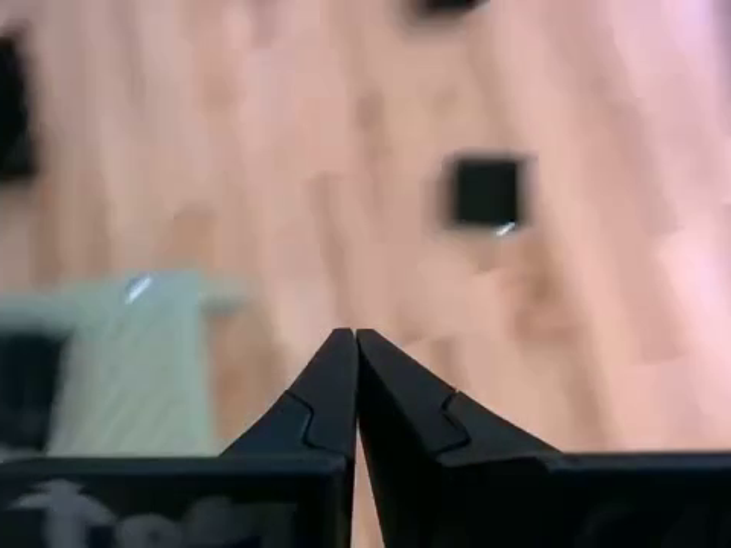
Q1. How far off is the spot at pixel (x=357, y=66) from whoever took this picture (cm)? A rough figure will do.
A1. 44 cm

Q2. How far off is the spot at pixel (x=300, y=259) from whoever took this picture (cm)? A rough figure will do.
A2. 41 cm

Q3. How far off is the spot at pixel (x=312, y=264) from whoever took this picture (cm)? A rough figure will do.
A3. 41 cm

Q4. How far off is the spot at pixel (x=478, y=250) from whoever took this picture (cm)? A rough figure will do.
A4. 42 cm

